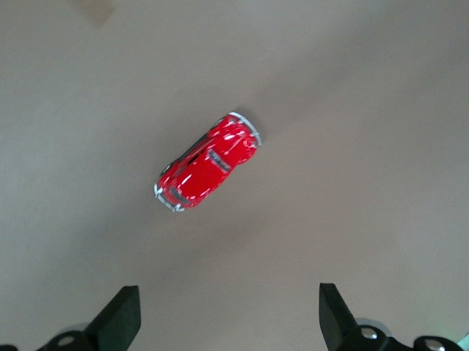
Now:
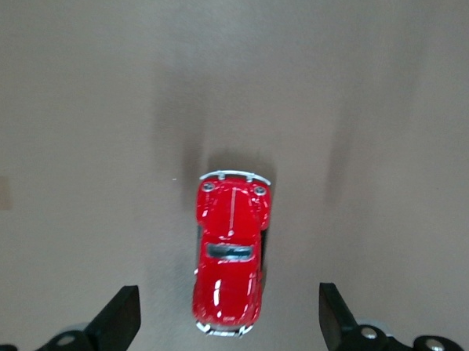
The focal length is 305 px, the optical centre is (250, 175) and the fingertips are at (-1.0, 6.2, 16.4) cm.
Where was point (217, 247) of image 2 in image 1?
[214, 154]
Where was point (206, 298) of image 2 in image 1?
[181, 175]
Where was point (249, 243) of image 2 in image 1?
[233, 163]
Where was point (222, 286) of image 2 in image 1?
[196, 175]
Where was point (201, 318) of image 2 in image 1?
[162, 182]
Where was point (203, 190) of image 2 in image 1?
[227, 121]
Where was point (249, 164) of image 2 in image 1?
[257, 125]
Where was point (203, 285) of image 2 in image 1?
[185, 167]
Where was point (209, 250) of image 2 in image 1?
[209, 153]
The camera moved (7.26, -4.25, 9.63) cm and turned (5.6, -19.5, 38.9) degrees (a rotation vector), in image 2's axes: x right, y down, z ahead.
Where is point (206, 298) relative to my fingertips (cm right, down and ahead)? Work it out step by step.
Match in image 1: (181, 175)
Lens distortion: small
With the camera's turn undone = (181, 175) rotated by (-5.6, 19.5, -38.9) degrees = (303, 212)
Disparity in x = 303 - 206 = 97 px
Pixels from centre = 303 - 250 = 53 px
Depth = (focal length * move right - pixels from centre * move ahead) / disparity = (305 * 7.26 - 53 * 9.63) / 97 = (2214.3 - 510.39) / 97 = 1703.91 / 97 = 17.6 cm
Right of the camera = (x - centre x) * depth / focal length = (206 - 250) * 17.6 / 305 = -2.5 cm
Down from the camera = (y - centre y) * depth / focal length = (298 - 175) * 17.6 / 305 = 7.1 cm
Offset = (right, down, depth) - fingertips = (-2.5, 7.1, 17.6) - (-1.0, 6.2, 16.4) = (-1.5, 0.9, 1.2) cm
Is that point where the fingertips would close? maybe
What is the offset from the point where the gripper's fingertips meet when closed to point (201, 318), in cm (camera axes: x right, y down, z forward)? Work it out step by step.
Match in image 1: (162, 182)
Lens distortion: small
With the camera's turn undone = (162, 182) rotated by (-5.6, 19.5, -38.9) degrees = (293, 229)
Disparity in x = 293 - 201 = 92 px
Pixels from centre = 293 - 250 = 43 px
Depth = (focal length * move right - pixels from centre * move ahead) / disparity = (305 * 7.26 - 43 * 9.63) / 92 = (2214.3 - 414.09) / 92 = 1800.21 / 92 = 19.6 cm
Right of the camera = (x - centre x) * depth / focal length = (201 - 250) * 19.6 / 305 = -3.1 cm
Down from the camera = (y - centre y) * depth / focal length = (318 - 175) * 19.6 / 305 = 9.2 cm
Offset = (right, down, depth) - fingertips = (-3.1, 9.2, 19.6) - (-1.0, 6.2, 16.4) = (-2.1, 3.0, 3.2) cm
Is that point where the fingertips would close? no
